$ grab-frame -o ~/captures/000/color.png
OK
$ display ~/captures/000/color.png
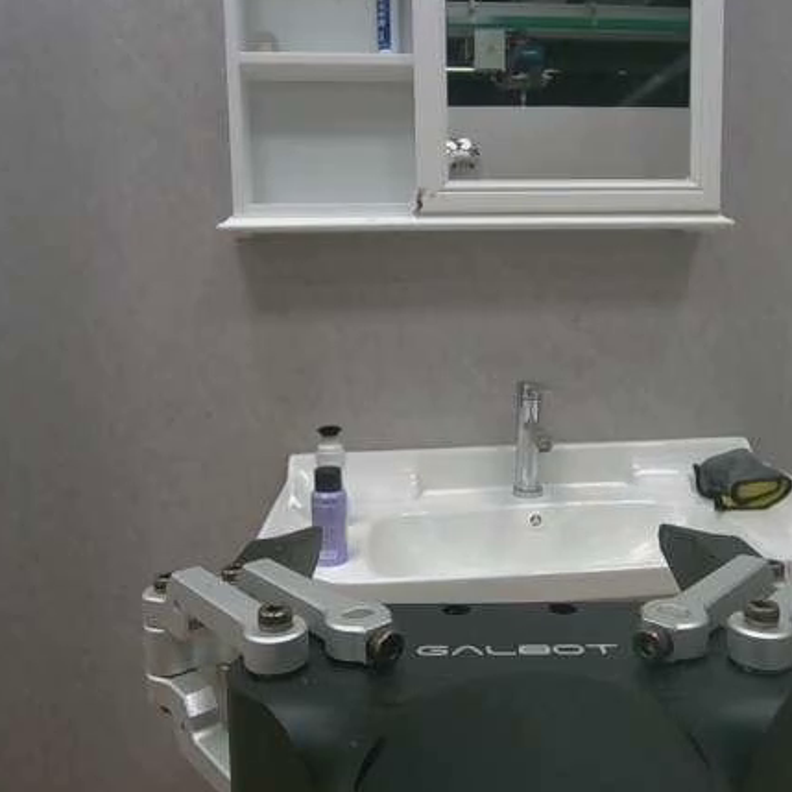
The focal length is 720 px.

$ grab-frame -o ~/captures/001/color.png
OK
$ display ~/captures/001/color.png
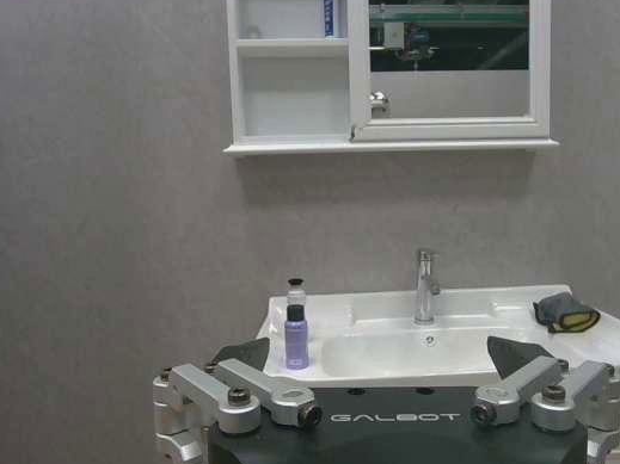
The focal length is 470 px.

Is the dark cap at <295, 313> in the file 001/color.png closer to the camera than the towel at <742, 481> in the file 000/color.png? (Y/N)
Y

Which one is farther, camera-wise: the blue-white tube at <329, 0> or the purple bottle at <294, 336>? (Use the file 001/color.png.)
blue-white tube

